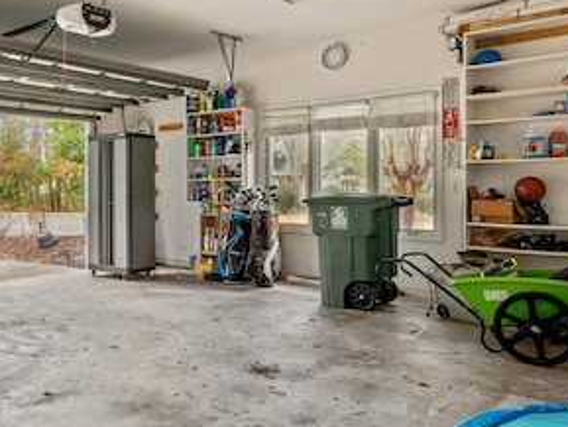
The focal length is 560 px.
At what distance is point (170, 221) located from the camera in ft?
27.7

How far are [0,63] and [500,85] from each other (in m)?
5.33

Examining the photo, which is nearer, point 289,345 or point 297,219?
point 289,345

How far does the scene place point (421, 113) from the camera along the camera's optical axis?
280 inches

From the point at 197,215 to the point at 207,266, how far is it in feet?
2.67

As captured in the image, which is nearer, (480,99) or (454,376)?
(454,376)

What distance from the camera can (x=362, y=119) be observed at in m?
7.49

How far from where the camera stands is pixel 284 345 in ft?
15.4

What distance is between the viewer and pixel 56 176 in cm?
1437

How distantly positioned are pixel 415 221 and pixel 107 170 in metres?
4.26

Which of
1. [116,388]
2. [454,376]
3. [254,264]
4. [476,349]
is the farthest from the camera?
[254,264]

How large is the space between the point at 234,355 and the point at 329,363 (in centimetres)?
69

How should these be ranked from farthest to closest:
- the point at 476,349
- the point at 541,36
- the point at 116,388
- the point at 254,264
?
the point at 254,264 > the point at 541,36 > the point at 476,349 > the point at 116,388

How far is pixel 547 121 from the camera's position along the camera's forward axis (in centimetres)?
631

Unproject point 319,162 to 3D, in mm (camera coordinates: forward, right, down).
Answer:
(7866, 410, -702)

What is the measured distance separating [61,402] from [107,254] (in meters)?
5.01

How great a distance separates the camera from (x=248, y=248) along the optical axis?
24.5 ft

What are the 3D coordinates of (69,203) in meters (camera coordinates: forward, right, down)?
(15.36, -6.23, -0.27)

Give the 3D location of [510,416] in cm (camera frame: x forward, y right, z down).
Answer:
(345, 116, 108)

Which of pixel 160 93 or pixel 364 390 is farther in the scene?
pixel 160 93

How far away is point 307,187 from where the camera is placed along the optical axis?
793 cm

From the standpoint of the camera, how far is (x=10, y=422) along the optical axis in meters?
2.87

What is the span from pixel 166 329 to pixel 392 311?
243 centimetres
